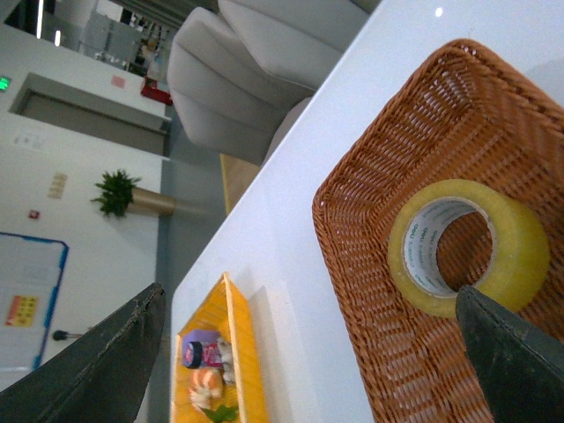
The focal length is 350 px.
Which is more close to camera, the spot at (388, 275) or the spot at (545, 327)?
spot at (545, 327)
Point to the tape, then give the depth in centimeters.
(522, 236), 24.0 cm
